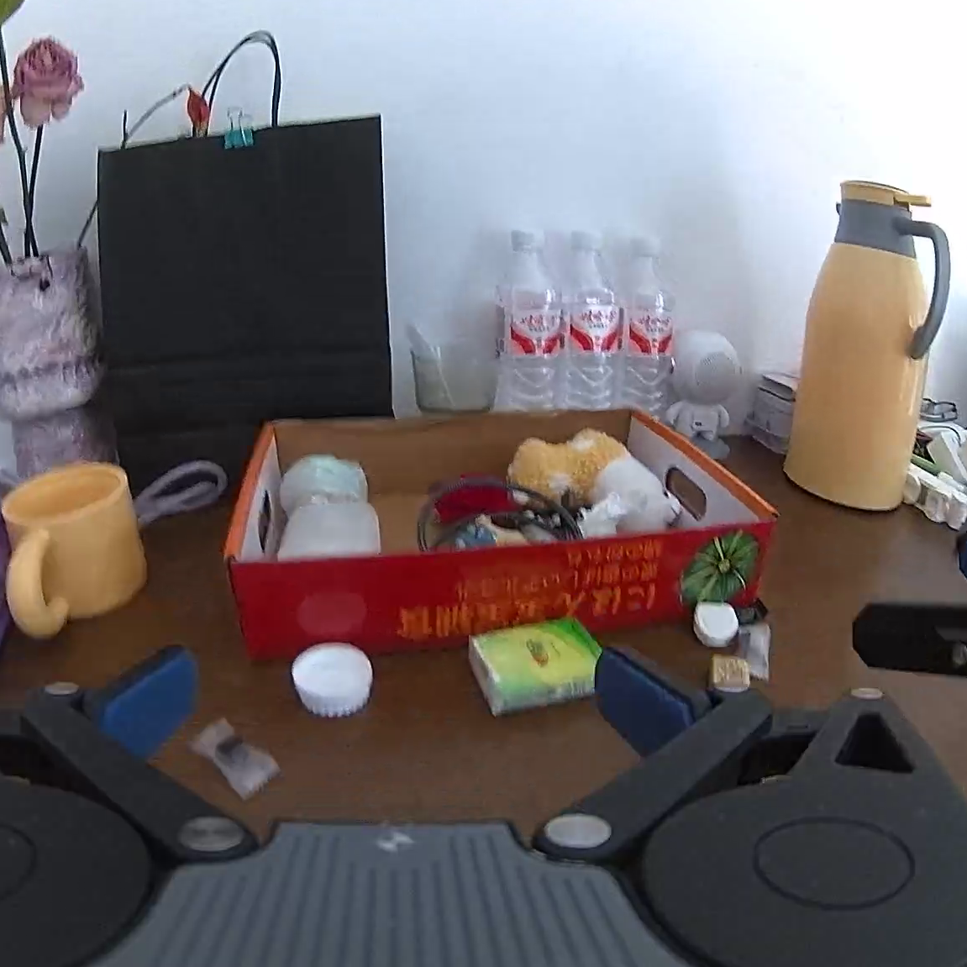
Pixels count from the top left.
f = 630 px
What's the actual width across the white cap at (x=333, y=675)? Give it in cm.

Just about 4.1 cm.

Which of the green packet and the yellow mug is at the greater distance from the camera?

My answer is the yellow mug.

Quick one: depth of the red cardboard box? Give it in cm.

33.5 cm.

